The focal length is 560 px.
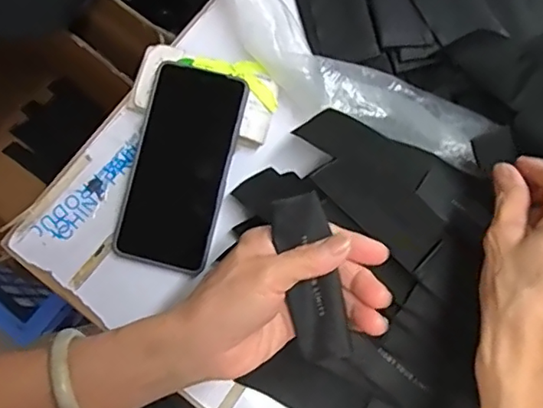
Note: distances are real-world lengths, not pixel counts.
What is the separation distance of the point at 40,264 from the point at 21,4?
0.626 meters

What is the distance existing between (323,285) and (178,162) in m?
0.181

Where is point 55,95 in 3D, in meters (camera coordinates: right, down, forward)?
(-0.460, -0.231, 1.168)

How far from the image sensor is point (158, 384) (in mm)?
331

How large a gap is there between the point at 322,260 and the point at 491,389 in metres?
0.117

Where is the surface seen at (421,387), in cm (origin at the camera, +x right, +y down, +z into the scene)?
(11.3, 13.9, 42.6)

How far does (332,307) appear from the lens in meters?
0.352

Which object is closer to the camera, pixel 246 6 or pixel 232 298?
pixel 232 298

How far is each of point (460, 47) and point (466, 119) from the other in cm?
6.0

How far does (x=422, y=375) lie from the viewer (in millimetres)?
424

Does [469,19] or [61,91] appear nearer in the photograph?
[469,19]

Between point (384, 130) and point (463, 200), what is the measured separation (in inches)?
3.20

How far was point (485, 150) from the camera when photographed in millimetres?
405

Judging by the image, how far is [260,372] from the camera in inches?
17.50

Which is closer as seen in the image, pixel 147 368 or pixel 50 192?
pixel 147 368

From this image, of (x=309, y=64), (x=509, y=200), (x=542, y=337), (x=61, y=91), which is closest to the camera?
(x=542, y=337)

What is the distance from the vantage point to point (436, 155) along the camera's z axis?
0.439 metres

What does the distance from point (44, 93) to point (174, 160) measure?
817 millimetres

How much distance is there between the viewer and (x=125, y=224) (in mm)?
458

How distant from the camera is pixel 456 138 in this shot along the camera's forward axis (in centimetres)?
45.0

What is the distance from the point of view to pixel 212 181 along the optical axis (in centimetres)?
47.2

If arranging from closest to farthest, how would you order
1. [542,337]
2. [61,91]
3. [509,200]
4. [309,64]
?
[542,337]
[509,200]
[309,64]
[61,91]

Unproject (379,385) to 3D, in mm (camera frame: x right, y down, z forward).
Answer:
(83, 139, 432)
